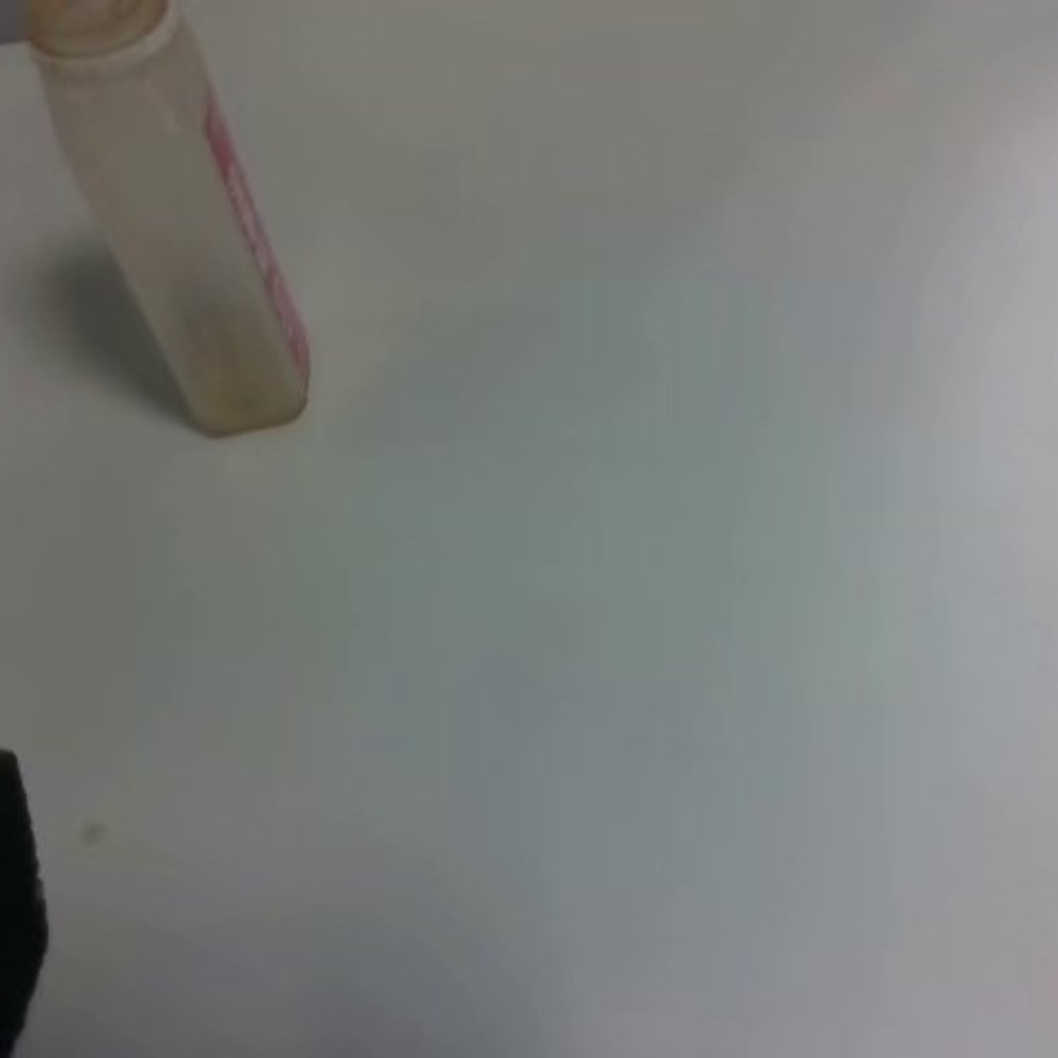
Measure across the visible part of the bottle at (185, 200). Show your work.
Physical size ≈ 4.1 cm
Endpoints: (104, 230), (243, 179)
Apparent size = √((243 − 104)² + (230 − 179)²) = 148 px
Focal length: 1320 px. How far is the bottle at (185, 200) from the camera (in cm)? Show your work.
Depth = focal length × physical size / apparent size = 1320 × 4.1 / 148 = 36.6 cm
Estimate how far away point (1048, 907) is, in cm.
32.1
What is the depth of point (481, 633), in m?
0.38
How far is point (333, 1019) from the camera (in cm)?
31.8
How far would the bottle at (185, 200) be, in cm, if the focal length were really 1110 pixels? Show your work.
Depth = focal length × physical size / apparent size = 1110 × 4.1 / 148 = 30.8 cm
